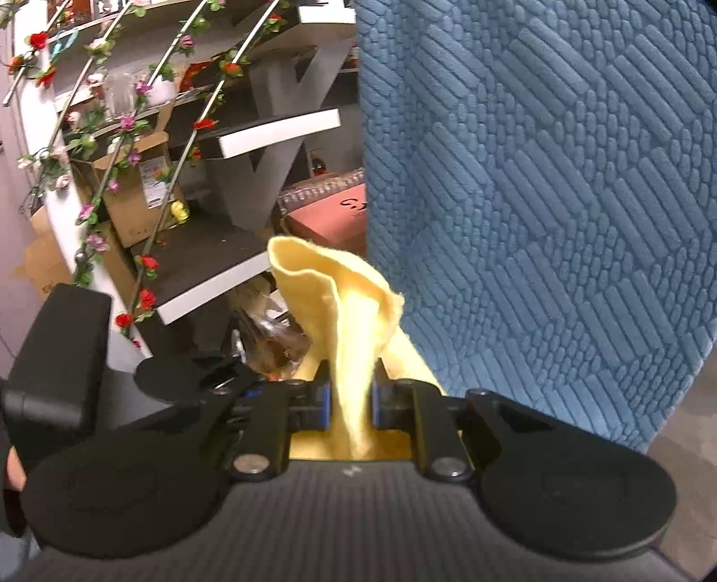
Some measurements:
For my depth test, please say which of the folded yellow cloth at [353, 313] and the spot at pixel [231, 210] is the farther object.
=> The spot at pixel [231, 210].
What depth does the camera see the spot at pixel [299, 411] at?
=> 8.7 cm.
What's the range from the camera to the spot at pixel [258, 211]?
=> 87.0 cm.
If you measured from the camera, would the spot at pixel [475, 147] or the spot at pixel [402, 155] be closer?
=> The spot at pixel [475, 147].
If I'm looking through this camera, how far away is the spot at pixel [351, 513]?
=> 4.5 cm.
